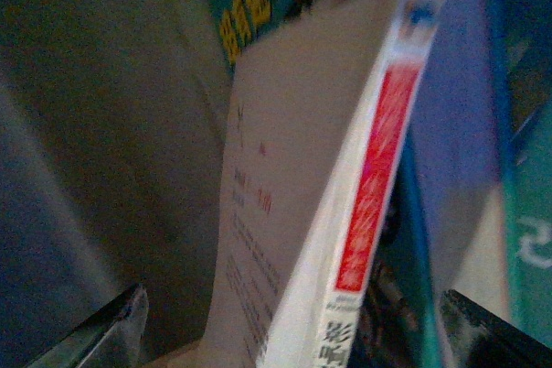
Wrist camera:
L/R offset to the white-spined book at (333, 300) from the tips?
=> right: 0.6 cm
